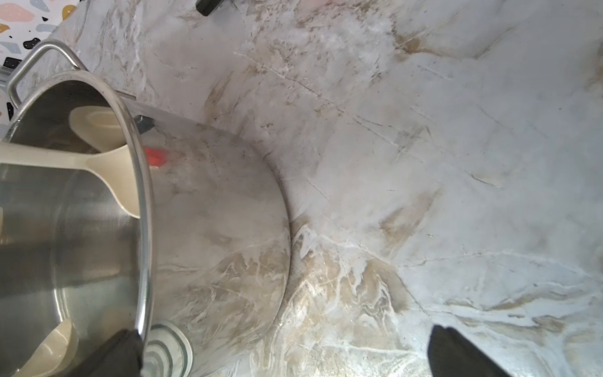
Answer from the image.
Camera-to-pot seen at 216,206 range, in centimeters? -> 21.0 centimeters
If I'm looking through this camera, how far away is point 248,285, in centimeters? -> 23.9 centimeters
Give me the depth of point 140,90. Measure in centimeters. -> 44.3 centimeters
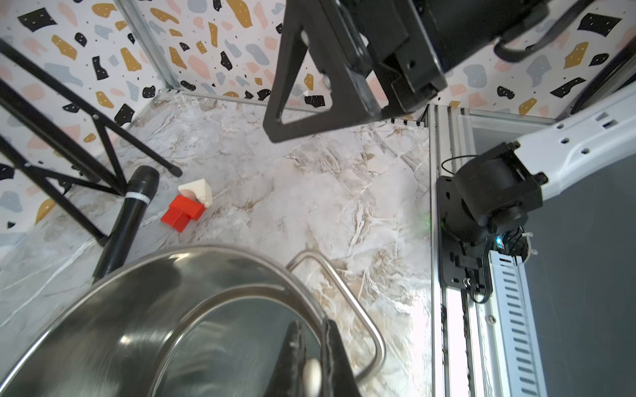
Camera-to-cream-white spoon seen at 312,374 range, in centimeters? -> 7.5 centimeters
If I'm looking through this camera, how far away is point 362,266, in centimeters? -> 36.3 centimeters
Give me the depth of point 443,227. Measure in centimeters. -> 37.8 centimeters
